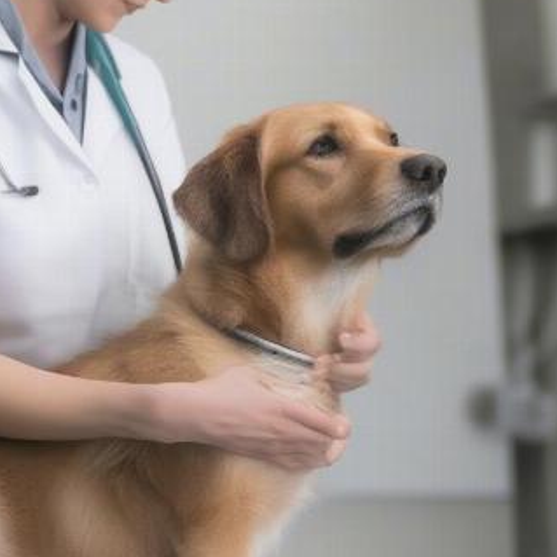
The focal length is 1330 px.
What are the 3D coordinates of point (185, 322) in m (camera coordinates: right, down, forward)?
(-0.08, 0.04, 1.16)

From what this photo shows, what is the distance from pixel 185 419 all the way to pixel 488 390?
148 centimetres

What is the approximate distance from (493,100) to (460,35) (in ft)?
0.50

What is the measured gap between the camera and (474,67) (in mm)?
2440

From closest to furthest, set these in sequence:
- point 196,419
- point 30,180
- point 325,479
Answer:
point 196,419, point 30,180, point 325,479

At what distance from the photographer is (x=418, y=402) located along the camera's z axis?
7.75 feet

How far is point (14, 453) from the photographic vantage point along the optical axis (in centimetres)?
111

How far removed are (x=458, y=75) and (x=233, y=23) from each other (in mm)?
453

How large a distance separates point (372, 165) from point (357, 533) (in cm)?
123

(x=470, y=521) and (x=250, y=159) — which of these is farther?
(x=470, y=521)

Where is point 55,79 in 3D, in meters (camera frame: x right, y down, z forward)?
(-0.22, -0.20, 1.33)

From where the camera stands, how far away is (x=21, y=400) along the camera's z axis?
106 cm

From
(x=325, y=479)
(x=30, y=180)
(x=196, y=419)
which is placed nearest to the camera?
(x=196, y=419)

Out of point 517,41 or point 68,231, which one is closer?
point 68,231

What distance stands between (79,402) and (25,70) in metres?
0.37

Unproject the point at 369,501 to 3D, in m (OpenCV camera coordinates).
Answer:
(0.16, 0.39, 2.30)

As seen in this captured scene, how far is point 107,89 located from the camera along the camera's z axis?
1378mm

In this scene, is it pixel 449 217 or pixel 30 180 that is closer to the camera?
pixel 30 180

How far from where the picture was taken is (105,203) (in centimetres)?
129

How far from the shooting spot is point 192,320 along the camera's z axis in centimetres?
117

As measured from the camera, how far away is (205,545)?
1.05 m

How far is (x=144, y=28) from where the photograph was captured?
7.00 feet

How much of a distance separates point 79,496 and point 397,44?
1467 millimetres
